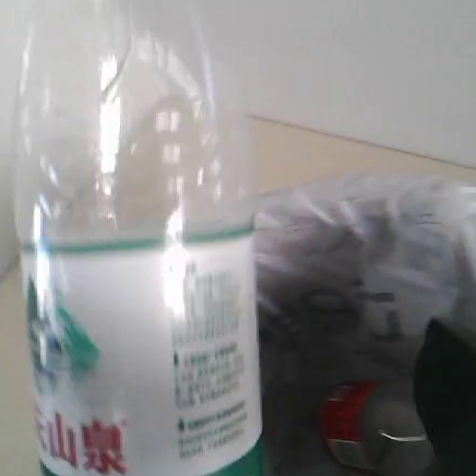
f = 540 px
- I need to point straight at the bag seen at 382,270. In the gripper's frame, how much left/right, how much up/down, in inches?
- Right by 4.6 inches / down by 3.2 inches.
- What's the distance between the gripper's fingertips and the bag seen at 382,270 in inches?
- About 10.0 inches.
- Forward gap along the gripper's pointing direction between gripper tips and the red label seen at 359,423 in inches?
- About 6.4 inches.
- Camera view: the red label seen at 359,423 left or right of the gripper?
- Right.
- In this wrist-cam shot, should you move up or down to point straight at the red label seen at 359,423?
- Down.
